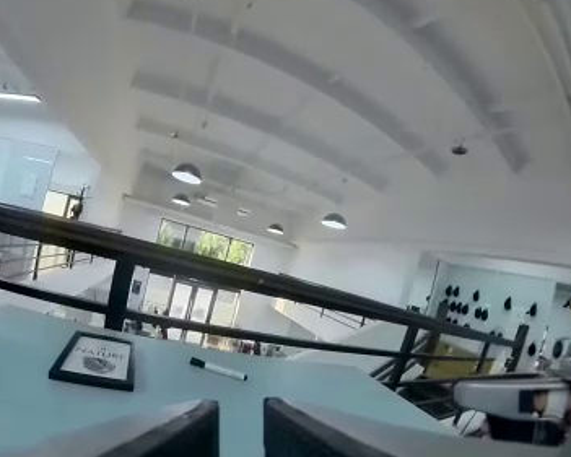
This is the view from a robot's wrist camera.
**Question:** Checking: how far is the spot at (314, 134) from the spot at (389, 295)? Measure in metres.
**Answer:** Around 3.4 metres, point to point.

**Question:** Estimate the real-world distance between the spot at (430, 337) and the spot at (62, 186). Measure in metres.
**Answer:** Around 7.1 metres, point to point.

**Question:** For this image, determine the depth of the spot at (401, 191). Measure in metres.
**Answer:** The camera is 5.3 metres from the spot at (401, 191).

